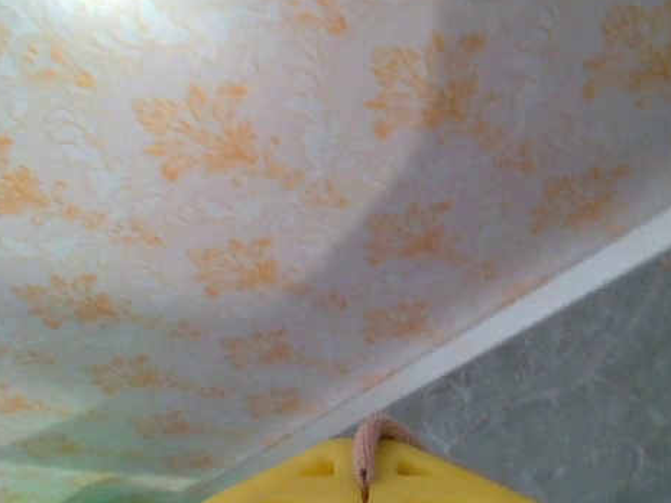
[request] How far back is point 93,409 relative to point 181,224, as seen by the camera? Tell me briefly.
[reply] 15.0 cm farther.
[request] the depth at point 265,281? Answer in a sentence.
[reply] I'd say 32.4 cm.
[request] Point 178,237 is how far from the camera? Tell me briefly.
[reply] Approximately 28.4 cm.
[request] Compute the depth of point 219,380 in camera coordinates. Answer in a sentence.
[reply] Its depth is about 41.5 cm.
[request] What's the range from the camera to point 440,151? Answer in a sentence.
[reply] I'd estimate 25.9 cm.
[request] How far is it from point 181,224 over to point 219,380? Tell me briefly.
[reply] Straight line: 17.5 cm.
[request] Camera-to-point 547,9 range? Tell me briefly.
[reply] Roughly 20.7 cm from the viewpoint.
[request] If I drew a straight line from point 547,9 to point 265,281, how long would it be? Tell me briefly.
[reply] About 19.8 cm apart.
